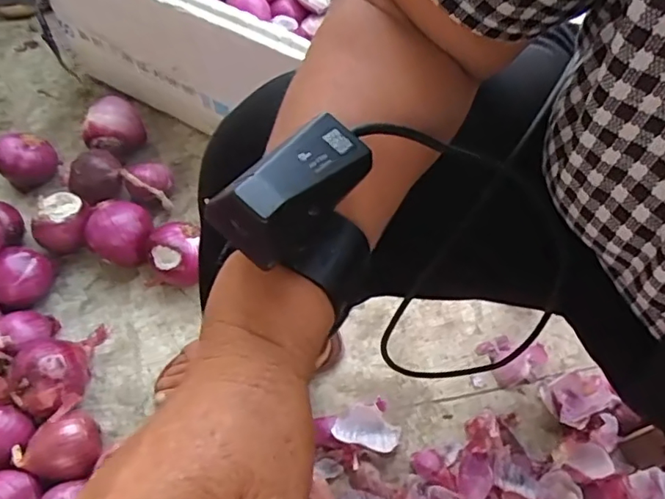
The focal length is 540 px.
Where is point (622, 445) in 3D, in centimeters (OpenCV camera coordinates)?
(35.9, 24.3, 67.2)

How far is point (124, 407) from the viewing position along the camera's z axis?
712 mm

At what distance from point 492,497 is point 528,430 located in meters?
0.103

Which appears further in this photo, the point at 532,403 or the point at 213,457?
the point at 532,403

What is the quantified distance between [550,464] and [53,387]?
0.614m

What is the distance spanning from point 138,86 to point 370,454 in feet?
2.249

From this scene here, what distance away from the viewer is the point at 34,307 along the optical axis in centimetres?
77.2

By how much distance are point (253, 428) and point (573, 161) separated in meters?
0.186

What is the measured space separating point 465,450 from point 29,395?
537mm

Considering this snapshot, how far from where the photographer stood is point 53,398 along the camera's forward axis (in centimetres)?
65.0

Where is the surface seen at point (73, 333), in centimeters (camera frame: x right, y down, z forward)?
(-36.0, 11.7, 75.7)

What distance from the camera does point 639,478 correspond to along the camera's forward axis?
0.661 meters

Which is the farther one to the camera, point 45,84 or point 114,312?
point 45,84

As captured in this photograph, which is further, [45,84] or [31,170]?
[45,84]

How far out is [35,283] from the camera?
74.0 centimetres

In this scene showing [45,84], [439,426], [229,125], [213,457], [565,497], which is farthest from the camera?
[45,84]

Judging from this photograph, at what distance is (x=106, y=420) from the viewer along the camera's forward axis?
70.4cm

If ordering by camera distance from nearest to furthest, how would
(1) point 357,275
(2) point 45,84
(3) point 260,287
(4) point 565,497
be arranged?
1. (3) point 260,287
2. (1) point 357,275
3. (4) point 565,497
4. (2) point 45,84

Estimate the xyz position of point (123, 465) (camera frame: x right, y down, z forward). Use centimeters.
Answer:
(-6.8, 7.0, 17.7)

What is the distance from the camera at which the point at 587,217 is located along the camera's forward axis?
10.45 inches

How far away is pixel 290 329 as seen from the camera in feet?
0.719

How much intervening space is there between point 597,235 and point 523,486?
49.5cm

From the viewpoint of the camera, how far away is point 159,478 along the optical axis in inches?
6.69
